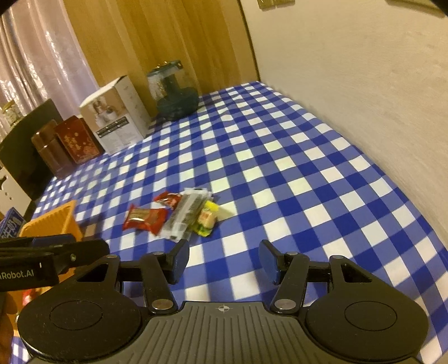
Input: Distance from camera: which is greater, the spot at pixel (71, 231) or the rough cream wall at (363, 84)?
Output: Looks like the spot at pixel (71, 231).
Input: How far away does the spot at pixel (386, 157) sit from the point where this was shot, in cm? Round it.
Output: Its depth is about 24 cm.
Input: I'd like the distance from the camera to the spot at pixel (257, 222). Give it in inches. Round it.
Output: Roughly 10 in.
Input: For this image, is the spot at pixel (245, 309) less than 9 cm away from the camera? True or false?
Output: True
